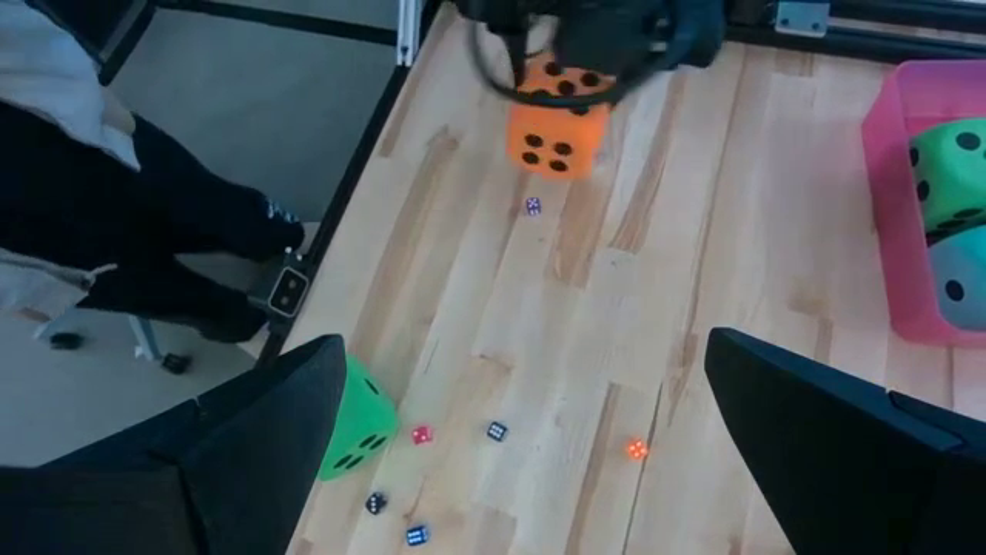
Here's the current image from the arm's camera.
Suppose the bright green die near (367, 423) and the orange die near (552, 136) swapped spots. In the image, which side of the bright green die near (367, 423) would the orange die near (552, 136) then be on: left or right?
Left
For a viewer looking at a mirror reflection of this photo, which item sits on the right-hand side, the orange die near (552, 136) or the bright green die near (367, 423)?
The bright green die
